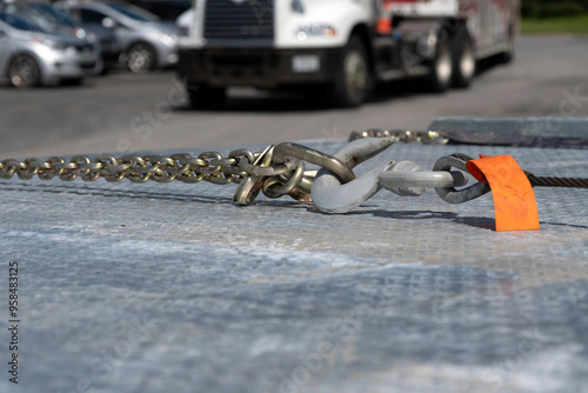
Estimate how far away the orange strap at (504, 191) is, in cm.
212.5
